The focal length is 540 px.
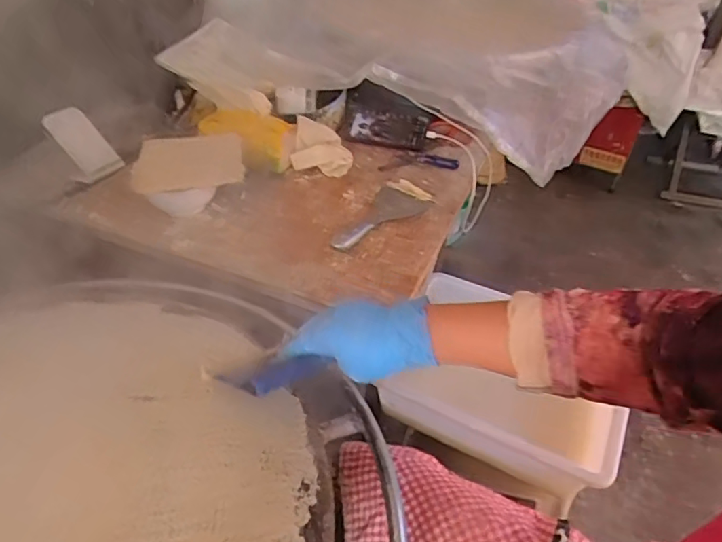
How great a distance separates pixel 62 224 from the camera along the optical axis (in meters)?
0.842

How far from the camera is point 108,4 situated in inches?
41.86

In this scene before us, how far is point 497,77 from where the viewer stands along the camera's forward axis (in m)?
0.981

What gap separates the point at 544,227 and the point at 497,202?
8.14 inches

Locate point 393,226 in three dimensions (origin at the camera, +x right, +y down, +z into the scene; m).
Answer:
(0.051, -0.070, 0.855)

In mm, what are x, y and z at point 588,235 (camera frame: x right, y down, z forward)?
(736, -115, 1748)

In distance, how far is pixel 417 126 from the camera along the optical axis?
1075 millimetres

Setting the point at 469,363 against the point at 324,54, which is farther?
the point at 324,54

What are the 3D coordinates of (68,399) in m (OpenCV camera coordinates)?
(-0.304, 0.133, 0.563)

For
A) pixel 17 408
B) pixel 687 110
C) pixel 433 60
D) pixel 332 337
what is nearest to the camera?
pixel 332 337

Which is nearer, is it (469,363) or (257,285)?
(469,363)

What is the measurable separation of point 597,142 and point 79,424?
1.776 meters

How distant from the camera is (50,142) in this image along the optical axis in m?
0.921

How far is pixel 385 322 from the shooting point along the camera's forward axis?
1.592 ft

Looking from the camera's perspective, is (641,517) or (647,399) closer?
(647,399)

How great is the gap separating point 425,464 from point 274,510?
223mm

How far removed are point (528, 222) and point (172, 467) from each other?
1537 mm

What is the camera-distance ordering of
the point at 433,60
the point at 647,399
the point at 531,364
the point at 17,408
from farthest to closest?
1. the point at 433,60
2. the point at 17,408
3. the point at 531,364
4. the point at 647,399

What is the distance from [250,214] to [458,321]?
49.6 cm

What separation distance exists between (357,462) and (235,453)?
0.187 meters

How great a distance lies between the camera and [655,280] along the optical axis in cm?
164.2

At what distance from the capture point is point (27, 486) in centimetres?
49.0

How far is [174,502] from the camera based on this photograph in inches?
19.21
